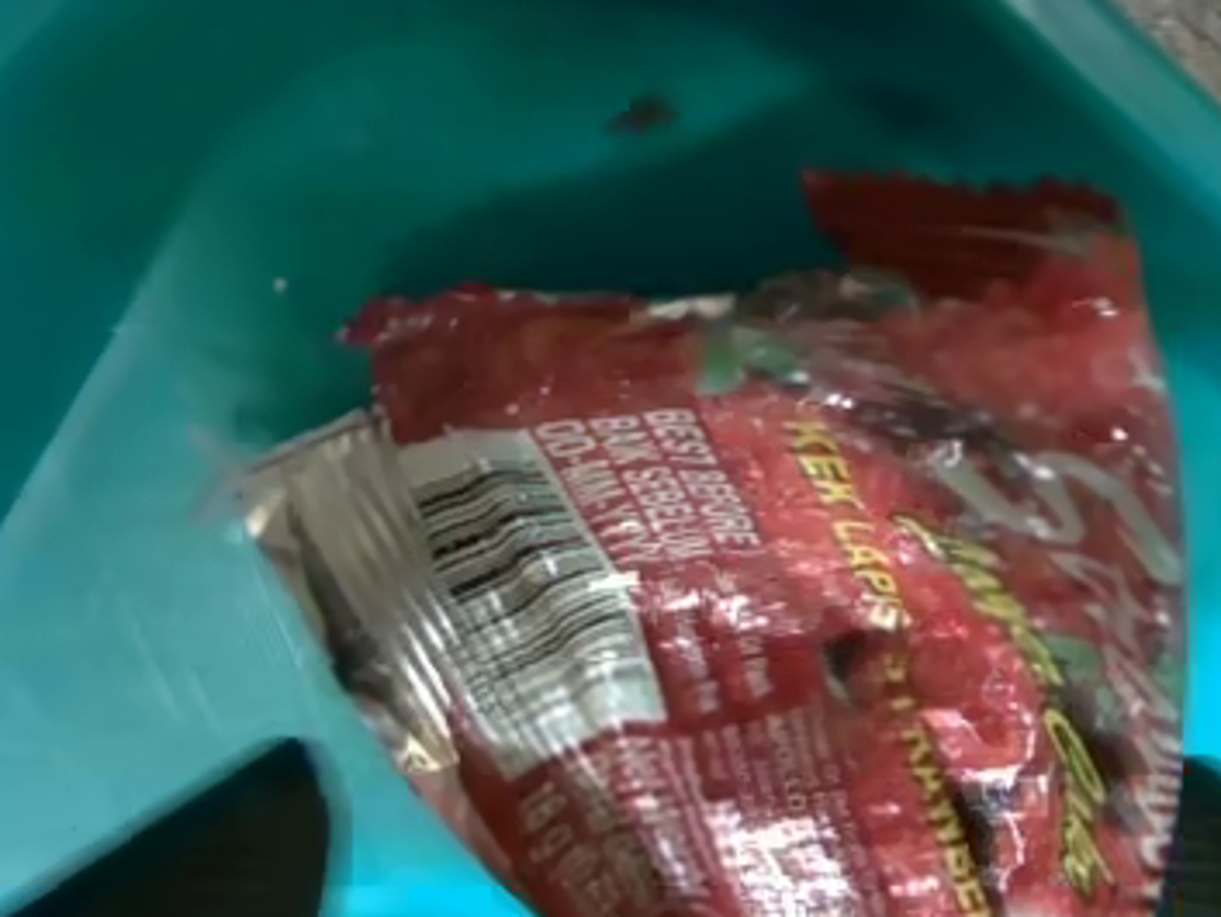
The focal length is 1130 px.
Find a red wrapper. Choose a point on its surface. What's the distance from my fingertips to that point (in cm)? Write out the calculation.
Where the fingertips would meet: pixel (734, 803), depth ~ 9.5 cm
Red wrapper: pixel (783, 641), depth ~ 7.2 cm
Forward = object depth - fingertip depth = 7.2 - 9.5 = -2.3 cm
Right of the fingertips ~ 0.3 cm
Down from the fingertips ~ -1.9 cm
Straight-line distance = sqrt(forward**2 + right**2 + down**2) = sqrt((-2.3)**2 + 0.3**2 + (-1.9)**2) = 3.0 cm
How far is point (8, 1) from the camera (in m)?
0.07
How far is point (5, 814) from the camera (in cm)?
10.9
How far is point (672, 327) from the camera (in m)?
0.07
